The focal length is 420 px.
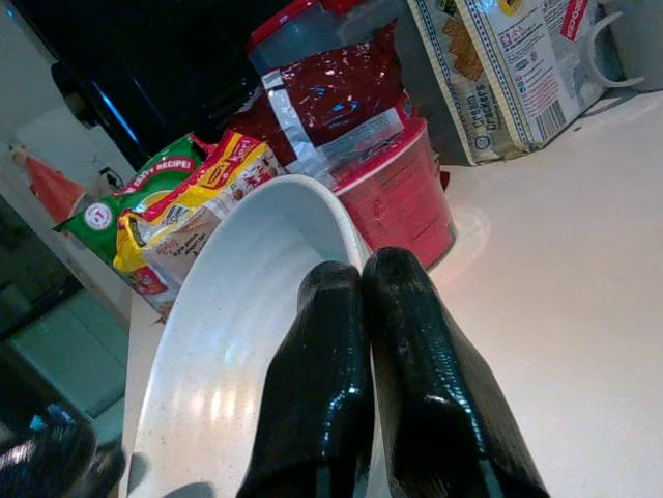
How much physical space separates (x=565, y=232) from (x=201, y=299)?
21.4cm

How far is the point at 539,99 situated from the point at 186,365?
331 mm

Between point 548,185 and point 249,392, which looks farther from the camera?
point 548,185

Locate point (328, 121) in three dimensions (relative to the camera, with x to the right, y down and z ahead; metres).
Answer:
(-0.002, -0.107, 0.363)

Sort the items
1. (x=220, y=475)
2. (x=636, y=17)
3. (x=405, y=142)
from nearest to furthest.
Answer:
(x=220, y=475) < (x=405, y=142) < (x=636, y=17)

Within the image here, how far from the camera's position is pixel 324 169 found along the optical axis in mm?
374

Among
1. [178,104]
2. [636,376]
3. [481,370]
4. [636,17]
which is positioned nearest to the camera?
[481,370]

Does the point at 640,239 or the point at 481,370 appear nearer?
the point at 481,370

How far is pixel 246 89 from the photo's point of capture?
46.2 cm

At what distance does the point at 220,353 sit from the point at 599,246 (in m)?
0.21

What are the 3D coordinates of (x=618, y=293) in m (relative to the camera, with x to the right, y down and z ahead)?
(0.129, 0.022, 0.185)

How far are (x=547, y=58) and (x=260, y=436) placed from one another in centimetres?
37.7

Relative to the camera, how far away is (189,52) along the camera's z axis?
44.1 cm

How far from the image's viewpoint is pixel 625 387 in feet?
0.49

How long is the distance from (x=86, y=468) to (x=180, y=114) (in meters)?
0.39

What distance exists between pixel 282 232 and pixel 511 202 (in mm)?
193

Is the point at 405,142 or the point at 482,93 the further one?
the point at 482,93

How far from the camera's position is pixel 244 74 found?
46.2cm

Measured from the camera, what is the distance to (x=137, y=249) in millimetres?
290

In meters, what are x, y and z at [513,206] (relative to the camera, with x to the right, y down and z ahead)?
(0.134, -0.028, 0.305)

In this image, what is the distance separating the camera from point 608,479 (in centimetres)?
12.7

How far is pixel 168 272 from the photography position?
0.968 ft

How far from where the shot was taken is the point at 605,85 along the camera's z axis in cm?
34.1
